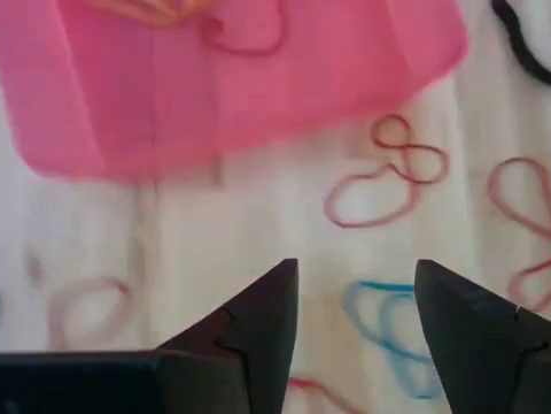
Which side of centre would the pink bin located at 136,98 appear on in a copy of this photo wrongly mirrored left-to-right twice, left or right?
(A) right (B) left
Answer: B
Turning the photo upside down by flipping it top to bottom, on which side would the pink bin located at 136,98 appear, right or left?
(A) right (B) left
Answer: B
